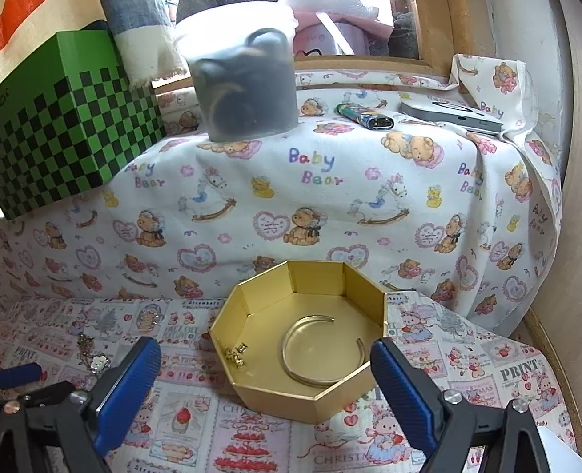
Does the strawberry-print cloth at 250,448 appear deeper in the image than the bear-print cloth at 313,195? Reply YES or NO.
NO.
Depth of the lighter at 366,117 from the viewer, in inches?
7.4 in.
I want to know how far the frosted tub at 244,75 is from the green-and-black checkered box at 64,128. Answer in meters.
0.137 m.
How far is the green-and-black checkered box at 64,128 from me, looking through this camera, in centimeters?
13.5 cm.
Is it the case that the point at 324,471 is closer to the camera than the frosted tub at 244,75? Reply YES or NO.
YES.
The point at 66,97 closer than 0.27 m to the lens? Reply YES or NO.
YES.
